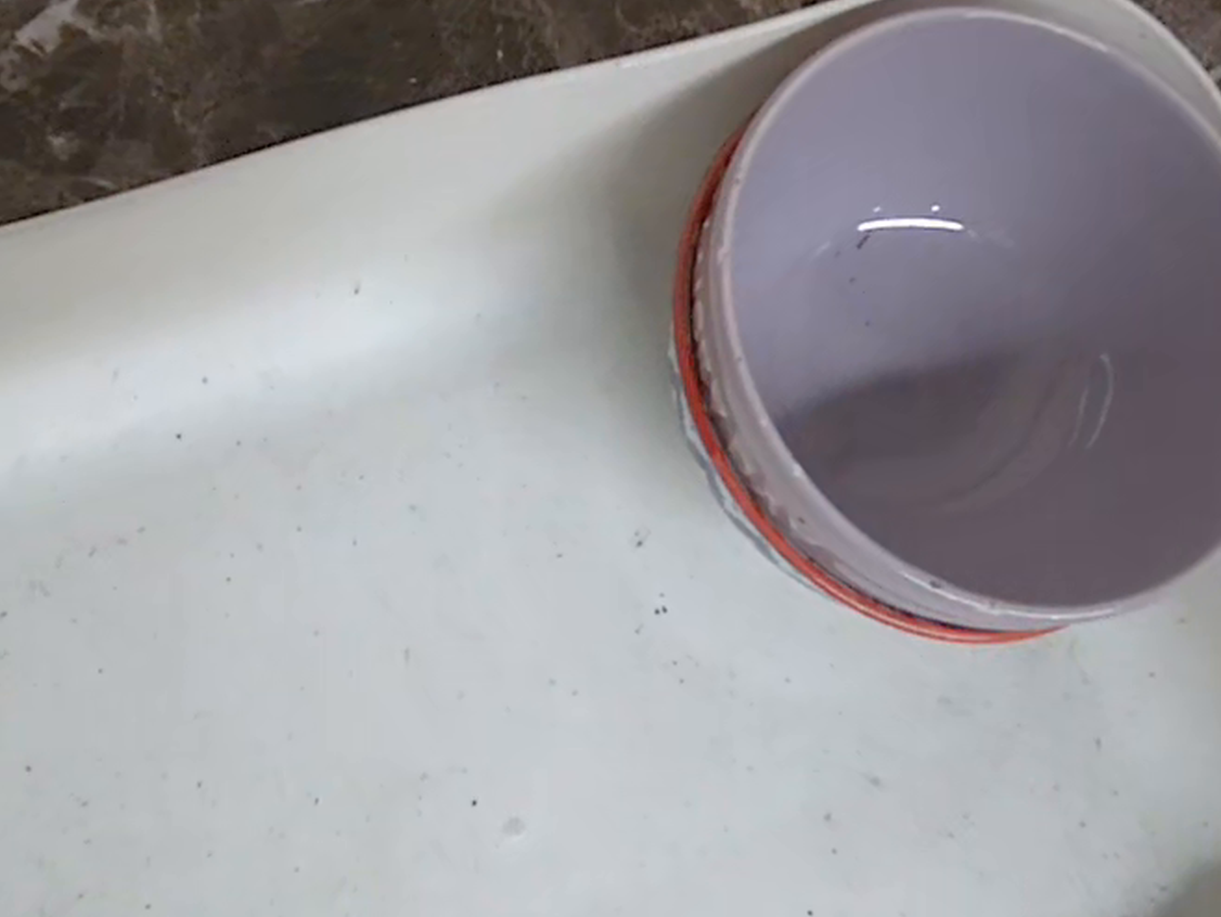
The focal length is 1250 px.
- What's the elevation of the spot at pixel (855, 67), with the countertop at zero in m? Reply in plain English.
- Measured up from the countertop, the spot at pixel (855, 67) is at 0.079 meters.
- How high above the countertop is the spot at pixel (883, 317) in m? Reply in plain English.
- Relative to the countertop, the height of the spot at pixel (883, 317) is 0.038 meters.
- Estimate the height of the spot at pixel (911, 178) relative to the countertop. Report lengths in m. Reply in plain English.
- Relative to the countertop, the height of the spot at pixel (911, 178) is 0.055 meters.
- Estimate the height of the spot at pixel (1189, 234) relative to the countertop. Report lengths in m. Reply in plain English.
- Measured up from the countertop, the spot at pixel (1189, 234) is at 0.080 meters.
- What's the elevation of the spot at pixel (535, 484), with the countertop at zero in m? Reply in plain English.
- The spot at pixel (535, 484) is 0.000 meters above the countertop.
